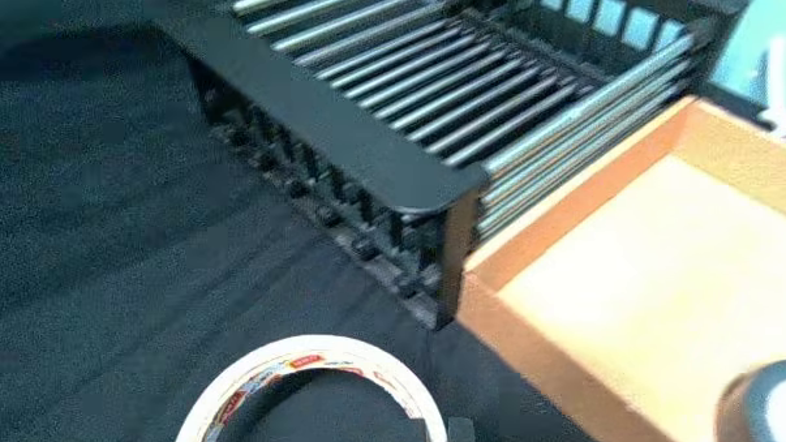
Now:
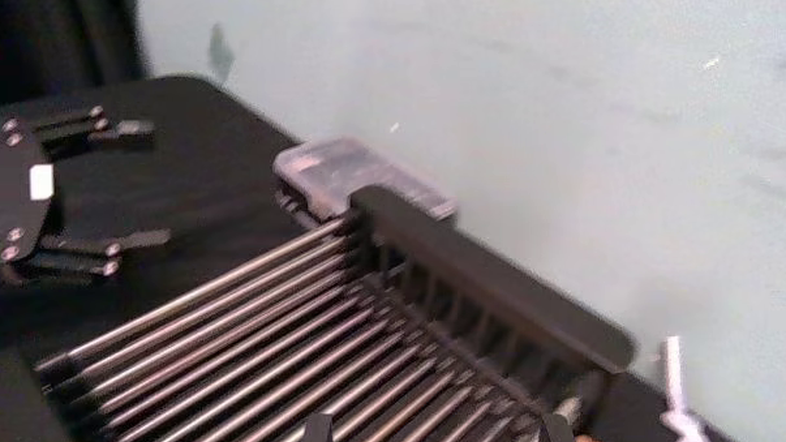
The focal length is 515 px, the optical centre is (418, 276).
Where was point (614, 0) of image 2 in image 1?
out of view
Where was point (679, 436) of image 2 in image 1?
[774, 126]
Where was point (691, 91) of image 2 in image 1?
out of view
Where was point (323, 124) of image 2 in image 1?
out of view
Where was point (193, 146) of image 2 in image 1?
out of view
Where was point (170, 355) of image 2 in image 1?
[303, 42]
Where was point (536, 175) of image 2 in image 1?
out of view
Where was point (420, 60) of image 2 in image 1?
out of view
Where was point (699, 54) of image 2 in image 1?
out of view
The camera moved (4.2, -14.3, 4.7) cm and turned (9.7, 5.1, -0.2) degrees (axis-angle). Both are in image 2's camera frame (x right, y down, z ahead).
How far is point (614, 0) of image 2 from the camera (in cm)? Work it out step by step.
Same point in image 1: out of view, so can't triangulate
Estimated depth ≈ 28.8 cm
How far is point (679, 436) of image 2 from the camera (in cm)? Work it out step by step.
Same point in image 1: (774, 126)
Lens distortion: small
Corrected for the turn = (774, 126) rotated by (-9.7, -5.1, 0.2) degrees = (700, 223)
Disparity in y = 223 - 436 = -213 px
Pixels from centre = 223 - 276 = -53 px
Depth = (focal length · move down - pixels from centre · move ahead) / disparity = (515 · (-14.3) - (-53) · 4.7) / (-213) = (-7364.5 - (-249.1)) / (-213) = -7115.4 / (-213) = 33.4 cm
